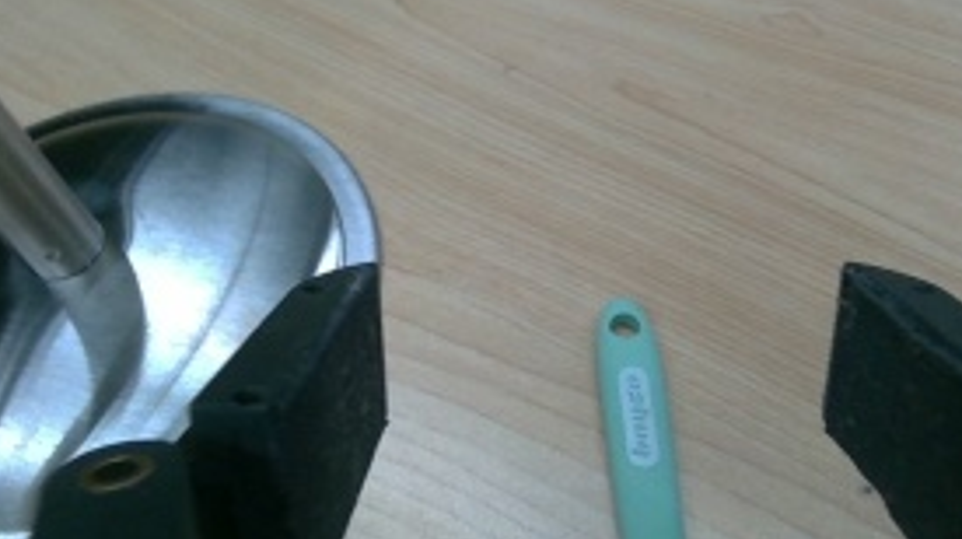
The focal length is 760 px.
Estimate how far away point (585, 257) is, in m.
0.208
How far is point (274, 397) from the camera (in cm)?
6.8
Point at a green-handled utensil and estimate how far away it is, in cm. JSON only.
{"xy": [645, 491], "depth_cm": 16.4}
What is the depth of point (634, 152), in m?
0.230
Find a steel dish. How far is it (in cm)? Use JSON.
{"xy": [208, 197], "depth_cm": 21.9}
